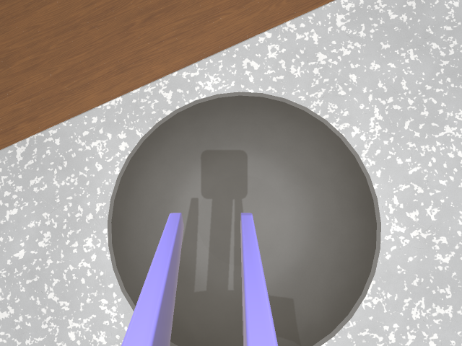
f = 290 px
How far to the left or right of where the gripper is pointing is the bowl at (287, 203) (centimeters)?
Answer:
right: 6.0
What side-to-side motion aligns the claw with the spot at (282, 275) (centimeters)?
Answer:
right: 5.4
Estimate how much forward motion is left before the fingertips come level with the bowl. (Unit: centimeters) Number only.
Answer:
7.8
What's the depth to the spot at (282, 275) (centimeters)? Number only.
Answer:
24.6
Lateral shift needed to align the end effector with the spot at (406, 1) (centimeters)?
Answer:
right: 17.8
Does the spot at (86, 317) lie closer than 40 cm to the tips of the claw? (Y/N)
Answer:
Y
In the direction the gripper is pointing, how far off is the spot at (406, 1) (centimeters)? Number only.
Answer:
22.0
